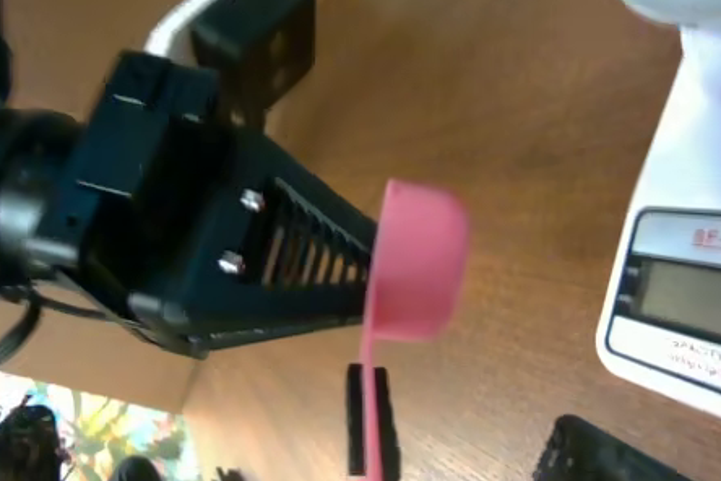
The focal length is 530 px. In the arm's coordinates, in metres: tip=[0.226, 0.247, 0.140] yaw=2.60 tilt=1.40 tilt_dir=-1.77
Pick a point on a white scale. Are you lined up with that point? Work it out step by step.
White scale: at (715, 325)
Going straight down, the gripper lands at: (377, 454)
Gap right in the image ≈ 0.021 m
Gap up in the image ≈ 0.057 m
Image right, in the arm's axes = (cos(yaw), sin(yaw)) = (cos(2.60), sin(2.60)) = (-0.857, 0.516)
Image up, in the arm's axes = (-sin(yaw), cos(yaw)) = (-0.516, -0.857)
Move = gap right * image right + gap up * image up = 0.021 * (-0.857, 0.516) + 0.057 * (-0.516, -0.857) = (-0.047, -0.038) m
New position = tip + move = (0.226, 0.247) + (-0.047, -0.038) = (0.179, 0.209) m
Distance to move = sqrt((-0.047)^2 + (-0.038)^2) = 0.060 m
Lined up (within 0.02 m)? 0.060 >= 0.02, so no
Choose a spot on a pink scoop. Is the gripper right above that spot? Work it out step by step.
Pink scoop: at (419, 254)
Going straight down, the gripper lands at: (377, 454)
Gap right in the image ≈ 0.007 m
Gap up in the image ≈ 0.052 m
Image right, in the arm's axes = (cos(yaw), sin(yaw)) = (cos(2.60), sin(2.60)) = (-0.857, 0.516)
Image up, in the arm's axes = (-sin(yaw), cos(yaw)) = (-0.516, -0.857)
Move = gap right * image right + gap up * image up = 0.007 * (-0.857, 0.516) + 0.052 * (-0.516, -0.857) = (-0.033, -0.041) m
New position = tip + move = (0.226, 0.247) + (-0.033, -0.041) = (0.193, 0.206) m
Distance to move = sqrt((-0.033)^2 + (-0.041)^2) = 0.053 m
Lined up (within 0.02 m)? 0.053 >= 0.02, so no
